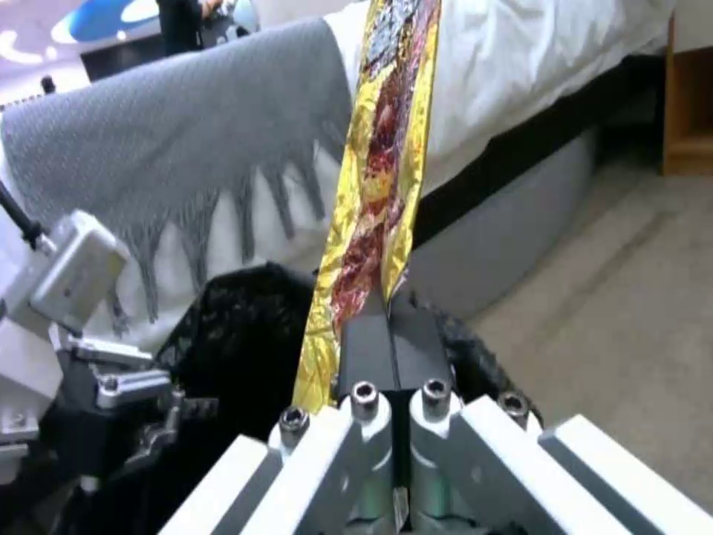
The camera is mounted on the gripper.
- How far away does the surface at 521,210 sit from the point where this was shot (centimetres)? Reply in plain English.
- The distance between the camera and the surface at 521,210 comes out to 88.2 cm.
- How far away does the surface at 24,442 sit from the point where this was shot (centimetres)? Reply in plain English.
- The distance between the camera and the surface at 24,442 comes out to 17.1 cm.
- How far away does the surface at 518,253 sit from the point where this was shot (centimetres)? Reply in plain English.
- The distance between the camera and the surface at 518,253 comes out to 89.9 cm.
- How far away does the surface at 21,320 sit from the point where this was shot (centimetres)? Reply in plain English.
- The distance between the camera and the surface at 21,320 comes out to 17.5 cm.
- How far away does the surface at 122,331 sit from the point where this was shot (centimetres)? Reply in plain English.
- The distance between the camera and the surface at 122,331 comes out to 44.8 cm.
